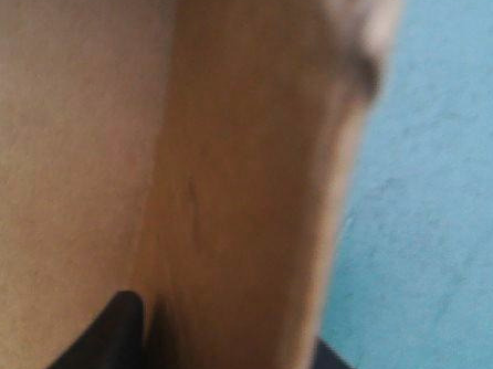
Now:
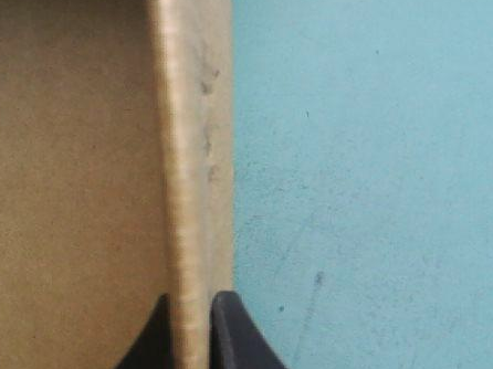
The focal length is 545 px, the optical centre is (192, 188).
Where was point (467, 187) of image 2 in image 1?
out of view
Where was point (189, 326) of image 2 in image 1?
moved
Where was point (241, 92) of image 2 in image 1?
out of view
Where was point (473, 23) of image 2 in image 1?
out of view
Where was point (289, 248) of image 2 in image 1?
[469, 258]
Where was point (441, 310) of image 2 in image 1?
out of view
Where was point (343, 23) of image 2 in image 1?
out of view
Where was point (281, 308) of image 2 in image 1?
out of view
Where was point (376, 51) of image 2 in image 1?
out of view
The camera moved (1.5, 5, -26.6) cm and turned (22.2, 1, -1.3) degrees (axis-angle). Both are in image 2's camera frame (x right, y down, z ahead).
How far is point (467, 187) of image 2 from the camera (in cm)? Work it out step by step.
In image 1: out of view, so can't triangulate
Depth by eye ≈ 44.1 cm
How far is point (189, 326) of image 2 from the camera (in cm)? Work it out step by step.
In image 1: it moved, so can't triangulate
Depth by eye ≈ 9.2 cm
